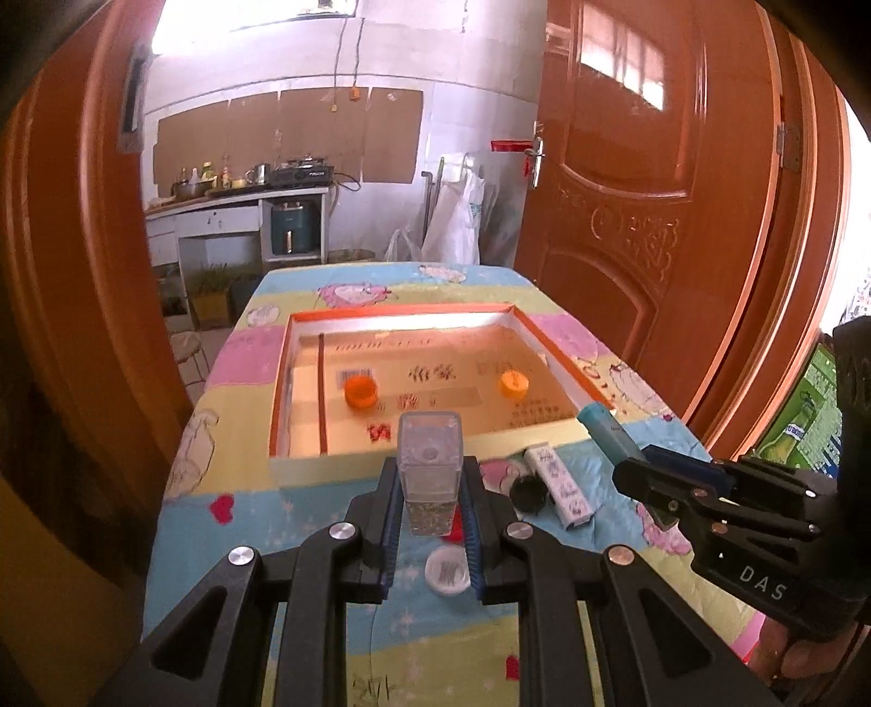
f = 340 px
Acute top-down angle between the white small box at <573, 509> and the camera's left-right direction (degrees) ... 73
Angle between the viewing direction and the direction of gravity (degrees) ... 59
